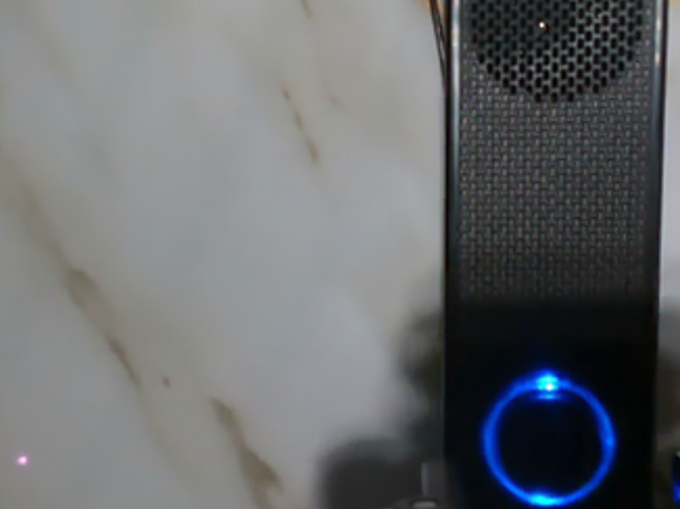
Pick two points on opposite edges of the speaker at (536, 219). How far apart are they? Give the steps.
True size ≈ 5.8 cm
Endpoints: (446, 219), (657, 221)
Apparent size = √((657 − 446)² + (221 − 219)²) = 211 px
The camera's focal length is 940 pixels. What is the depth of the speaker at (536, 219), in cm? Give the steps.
Distance = focal length × true size ÷ apparent size = 940 × 5.8 ÷ 211 = 25.8 cm
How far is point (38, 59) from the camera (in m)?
0.330
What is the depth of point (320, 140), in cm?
32.1
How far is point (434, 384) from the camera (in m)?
0.324
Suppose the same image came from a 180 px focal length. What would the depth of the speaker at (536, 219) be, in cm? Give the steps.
Distance = focal length × true size ÷ apparent size = 180 × 5.8 ÷ 211 = 4.9 cm
